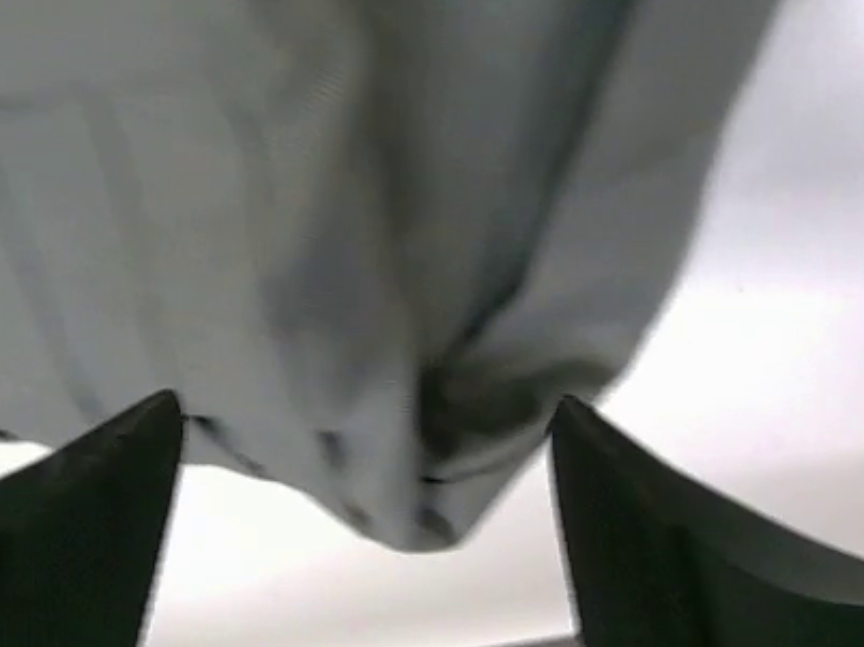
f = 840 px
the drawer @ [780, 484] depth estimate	No drawer visible.
